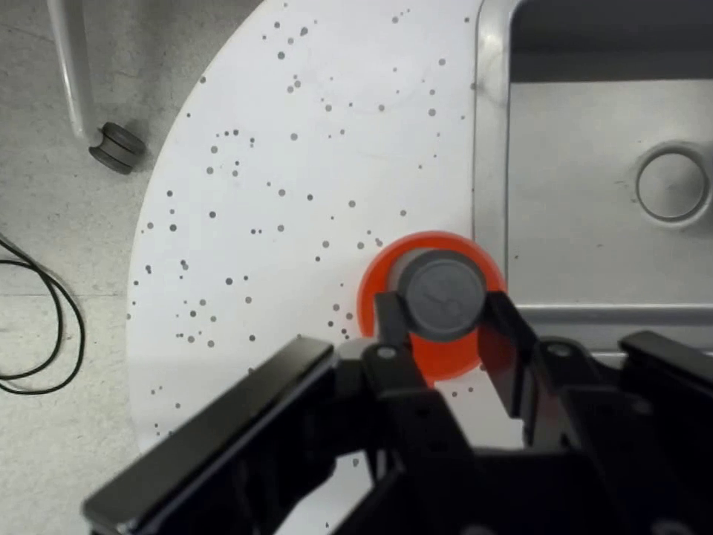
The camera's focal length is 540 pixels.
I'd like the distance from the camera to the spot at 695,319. 31.0 centimetres
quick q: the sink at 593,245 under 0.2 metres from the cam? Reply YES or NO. NO
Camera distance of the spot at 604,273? 31.6 centimetres
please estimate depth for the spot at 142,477 8.3 centimetres
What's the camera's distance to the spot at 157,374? 26.2 centimetres
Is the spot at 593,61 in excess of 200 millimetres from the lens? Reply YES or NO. YES
